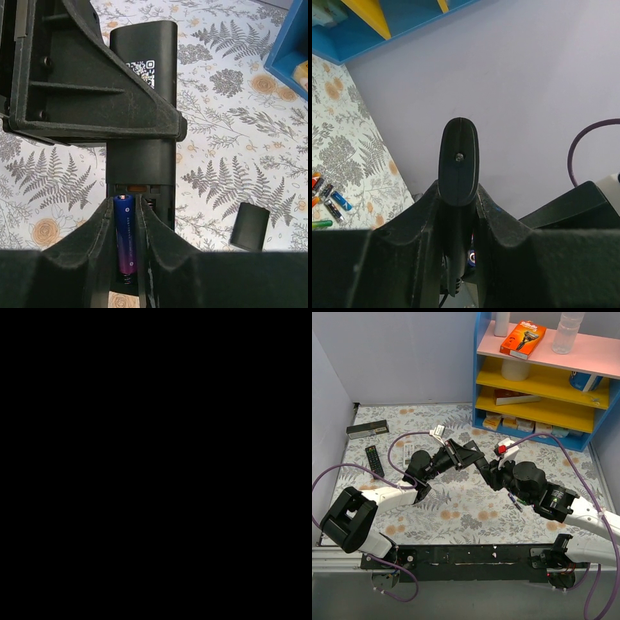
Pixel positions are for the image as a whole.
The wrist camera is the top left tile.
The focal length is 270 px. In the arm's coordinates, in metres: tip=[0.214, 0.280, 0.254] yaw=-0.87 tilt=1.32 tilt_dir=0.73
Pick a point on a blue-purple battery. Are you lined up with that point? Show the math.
Blue-purple battery: at (125, 239)
Where the gripper would land if lowered vertically: (125, 205)
Error right in the picture ~ 0.002 m
Error up in the picture ~ -0.020 m
Picture right, in the arm's axes = (cos(yaw), sin(yaw)) = (cos(-0.87), sin(-0.87)) = (0.645, -0.764)
Picture up, in the arm's axes = (-sin(yaw), cos(yaw)) = (0.764, 0.645)
Move = error right * picture right + error up * picture up = 0.002 * (0.645, -0.764) + (-0.020) * (0.764, 0.645) = (-0.014, -0.014) m
New position = tip + move = (0.214, 0.280) + (-0.014, -0.014) = (0.200, 0.266) m
Length of the move = sqrt((-0.014)**2 + (-0.014)**2) = 0.01980 m
Lined up (within 0.02 m)? 0.01980 < 0.02, so yes
